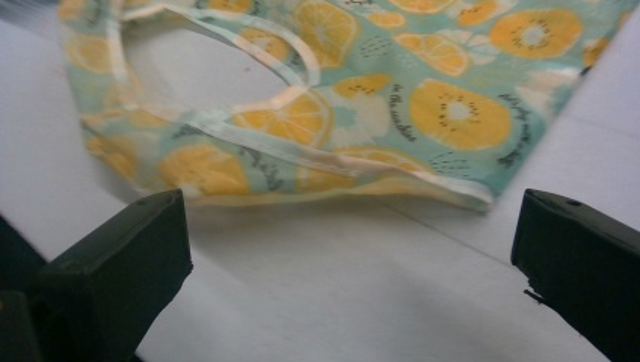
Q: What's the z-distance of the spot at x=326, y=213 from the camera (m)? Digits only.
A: 0.15
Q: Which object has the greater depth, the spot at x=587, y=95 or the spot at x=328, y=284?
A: spot at x=587, y=95
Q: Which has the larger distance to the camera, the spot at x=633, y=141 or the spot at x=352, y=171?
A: spot at x=633, y=141
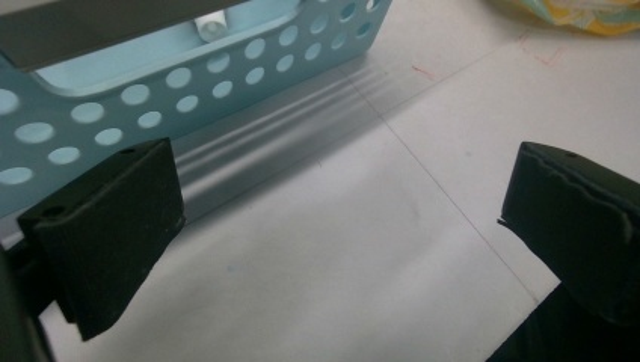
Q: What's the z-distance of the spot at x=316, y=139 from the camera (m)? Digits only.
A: 0.16
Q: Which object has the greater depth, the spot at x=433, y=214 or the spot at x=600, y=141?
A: spot at x=600, y=141
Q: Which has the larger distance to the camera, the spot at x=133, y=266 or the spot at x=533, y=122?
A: spot at x=533, y=122
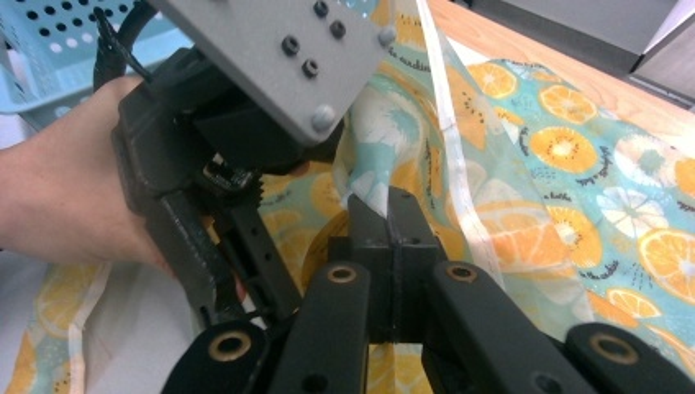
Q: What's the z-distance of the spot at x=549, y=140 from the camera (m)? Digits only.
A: 0.28
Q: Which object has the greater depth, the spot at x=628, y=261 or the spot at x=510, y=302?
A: spot at x=628, y=261
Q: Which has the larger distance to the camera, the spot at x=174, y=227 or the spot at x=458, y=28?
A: spot at x=458, y=28
